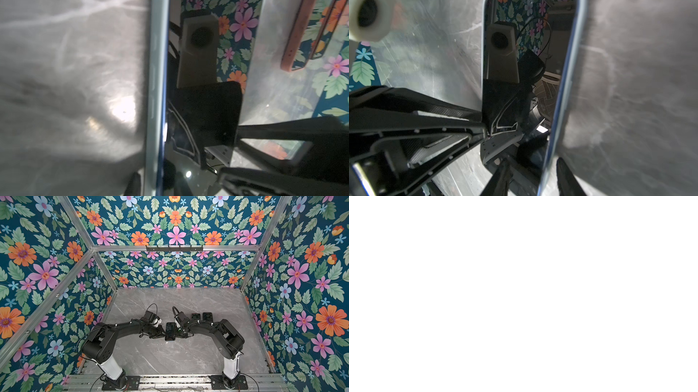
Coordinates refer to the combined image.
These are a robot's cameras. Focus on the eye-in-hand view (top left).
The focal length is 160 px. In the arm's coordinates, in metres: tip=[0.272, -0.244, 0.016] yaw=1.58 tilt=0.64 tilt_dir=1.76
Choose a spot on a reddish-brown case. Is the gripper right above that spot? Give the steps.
Reddish-brown case: pixel (297, 23)
Spot straight below the gripper: (156, 183)
Error right in the picture ≈ 0.187 m
Error up in the picture ≈ 0.083 m
Picture right, in the arm's axes = (cos(yaw), sin(yaw)) = (cos(1.58), sin(1.58)) = (-0.009, 1.000)
Picture up, in the arm's axes = (-sin(yaw), cos(yaw)) = (-1.000, -0.009)
Move = error right × picture right + error up × picture up = 0.187 × (-0.009, 1.000) + 0.083 × (-1.000, -0.009) = (-0.085, 0.186) m
New position = tip + move = (0.272, -0.244) + (-0.085, 0.186) = (0.187, -0.058) m
Distance to move = √((-0.085)² + 0.186²) = 0.205 m
Lined up (within 0.02 m)? 0.205 ≥ 0.02, so no
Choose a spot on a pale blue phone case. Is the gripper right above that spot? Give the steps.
Pale blue phone case: pixel (159, 43)
Spot straight below the gripper: (156, 183)
Error right in the picture ≈ 0.002 m
Error up in the picture ≈ 0.074 m
Picture right, in the arm's axes = (cos(yaw), sin(yaw)) = (cos(1.58), sin(1.58)) = (-0.009, 1.000)
Picture up, in the arm's axes = (-sin(yaw), cos(yaw)) = (-1.000, -0.009)
Move = error right × picture right + error up × picture up = 0.002 × (-0.009, 1.000) + 0.074 × (-1.000, -0.009) = (-0.074, 0.001) m
New position = tip + move = (0.272, -0.244) + (-0.074, 0.001) = (0.198, -0.243) m
Distance to move = √((-0.074)² + 0.001²) = 0.074 m
Lined up (within 0.02 m)? 0.074 ≥ 0.02, so no
